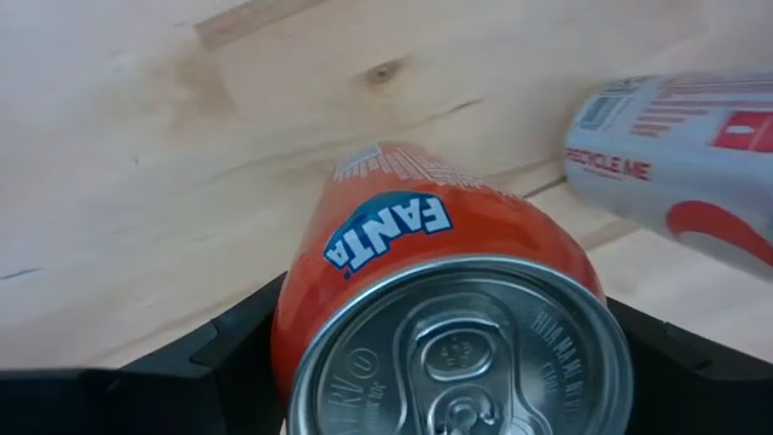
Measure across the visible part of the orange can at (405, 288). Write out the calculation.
Physical size: about 5.5 cm
Edges: (282, 289), (599, 287)
Size in pixels = sqrt((599 - 282)^2 + (289 - 287)^2) = 317 px
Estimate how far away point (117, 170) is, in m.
0.179
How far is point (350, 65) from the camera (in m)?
0.177
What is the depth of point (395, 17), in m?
0.173
